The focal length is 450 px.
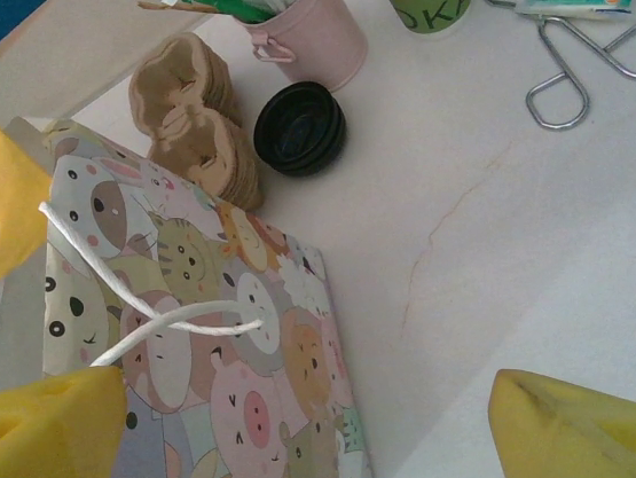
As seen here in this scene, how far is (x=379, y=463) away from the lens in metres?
0.35

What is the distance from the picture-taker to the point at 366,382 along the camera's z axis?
0.37m

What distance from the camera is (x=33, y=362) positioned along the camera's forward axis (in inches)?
10.24

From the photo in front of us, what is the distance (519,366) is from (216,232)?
0.757 feet

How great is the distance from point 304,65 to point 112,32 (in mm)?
381

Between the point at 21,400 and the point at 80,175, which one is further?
the point at 80,175

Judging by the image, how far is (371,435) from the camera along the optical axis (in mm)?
355

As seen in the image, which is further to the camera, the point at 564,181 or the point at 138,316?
the point at 564,181

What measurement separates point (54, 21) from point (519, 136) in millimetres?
620

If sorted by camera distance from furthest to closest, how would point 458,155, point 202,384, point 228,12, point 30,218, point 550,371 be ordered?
point 458,155 > point 228,12 > point 550,371 > point 202,384 > point 30,218

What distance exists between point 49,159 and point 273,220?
0.893 ft

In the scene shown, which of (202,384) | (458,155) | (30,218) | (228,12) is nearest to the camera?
(30,218)

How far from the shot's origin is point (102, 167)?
20.5cm

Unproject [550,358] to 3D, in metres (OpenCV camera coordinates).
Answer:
(0.160, 0.082, 0.316)

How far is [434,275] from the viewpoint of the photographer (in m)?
0.37

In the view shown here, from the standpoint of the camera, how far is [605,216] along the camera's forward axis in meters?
0.33

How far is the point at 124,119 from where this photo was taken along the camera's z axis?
2.070ft

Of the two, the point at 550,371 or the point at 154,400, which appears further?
the point at 550,371

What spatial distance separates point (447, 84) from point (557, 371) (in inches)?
10.09

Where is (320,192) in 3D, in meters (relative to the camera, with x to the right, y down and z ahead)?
(0.002, -0.046, 0.441)

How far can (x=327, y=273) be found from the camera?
0.41 metres

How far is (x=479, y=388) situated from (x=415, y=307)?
2.94 inches

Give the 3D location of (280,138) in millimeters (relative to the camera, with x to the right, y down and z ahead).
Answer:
(-38, -102, 452)
